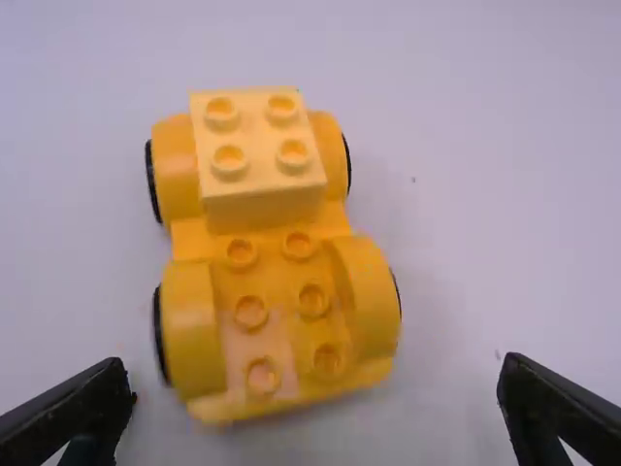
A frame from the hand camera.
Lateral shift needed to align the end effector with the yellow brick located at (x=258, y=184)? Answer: left: 1.4 cm
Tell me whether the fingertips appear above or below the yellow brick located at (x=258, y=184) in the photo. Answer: below
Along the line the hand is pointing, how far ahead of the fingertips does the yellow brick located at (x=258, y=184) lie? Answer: 2.1 cm
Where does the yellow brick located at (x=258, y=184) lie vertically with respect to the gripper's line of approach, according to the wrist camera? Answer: up: 4.3 cm
